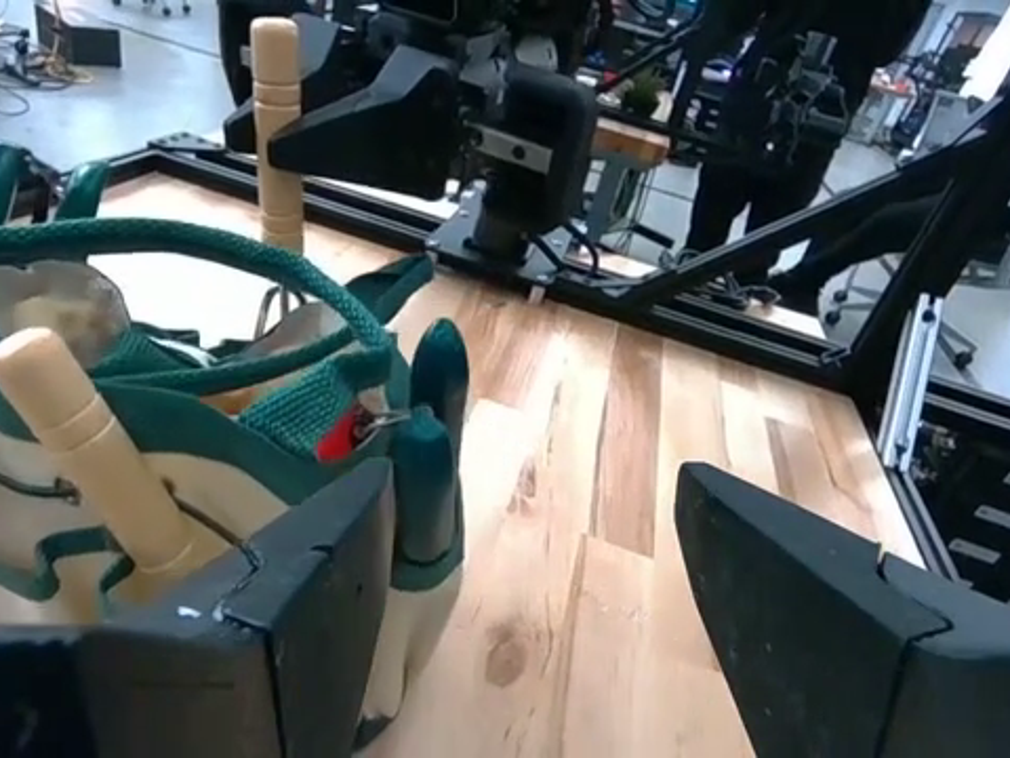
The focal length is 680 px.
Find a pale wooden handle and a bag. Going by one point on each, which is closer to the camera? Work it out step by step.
Pale wooden handle: at (36, 371), depth ≈ 13.2 cm
Bag: at (209, 439), depth ≈ 15.5 cm
Compare the depths: 13.2 < 15.5
Closer: pale wooden handle
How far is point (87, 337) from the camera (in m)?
0.158
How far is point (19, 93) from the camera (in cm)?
348.6
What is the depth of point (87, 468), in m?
0.144
